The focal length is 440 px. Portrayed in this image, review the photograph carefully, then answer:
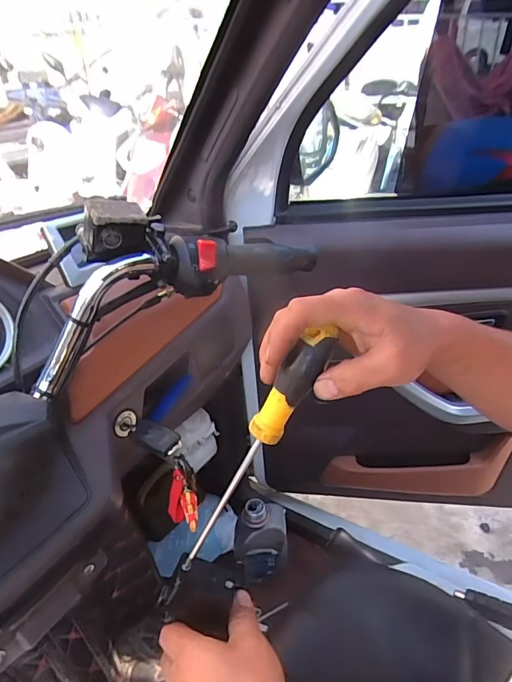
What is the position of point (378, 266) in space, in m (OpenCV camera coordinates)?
(0.192, -0.116, 0.684)

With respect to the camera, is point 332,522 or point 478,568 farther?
point 478,568

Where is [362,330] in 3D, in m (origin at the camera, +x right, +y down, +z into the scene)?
(0.077, -0.008, 0.317)

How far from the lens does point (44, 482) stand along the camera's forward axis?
452mm

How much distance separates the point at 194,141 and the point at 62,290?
28.4cm

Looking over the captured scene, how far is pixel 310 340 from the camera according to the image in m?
0.32

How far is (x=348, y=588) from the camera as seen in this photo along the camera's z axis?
51.2 cm

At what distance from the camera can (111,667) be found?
2.066ft

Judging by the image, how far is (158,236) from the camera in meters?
0.45

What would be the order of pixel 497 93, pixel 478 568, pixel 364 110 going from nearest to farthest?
pixel 478 568
pixel 497 93
pixel 364 110

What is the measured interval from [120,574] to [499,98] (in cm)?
260.4

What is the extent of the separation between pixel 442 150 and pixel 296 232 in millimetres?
690

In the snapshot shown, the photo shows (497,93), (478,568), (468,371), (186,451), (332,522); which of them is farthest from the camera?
(497,93)

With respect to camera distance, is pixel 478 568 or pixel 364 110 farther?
pixel 364 110

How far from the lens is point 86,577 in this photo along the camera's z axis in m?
0.57

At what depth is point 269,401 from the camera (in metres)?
0.34

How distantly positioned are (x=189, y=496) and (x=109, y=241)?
0.31m

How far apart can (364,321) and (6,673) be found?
1.918 feet

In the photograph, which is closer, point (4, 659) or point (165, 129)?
point (4, 659)

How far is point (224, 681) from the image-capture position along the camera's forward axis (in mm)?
325

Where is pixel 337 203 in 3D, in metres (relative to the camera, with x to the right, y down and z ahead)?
(0.131, -0.221, 0.705)

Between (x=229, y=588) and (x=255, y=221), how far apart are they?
53.0 cm

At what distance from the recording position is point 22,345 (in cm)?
48.3
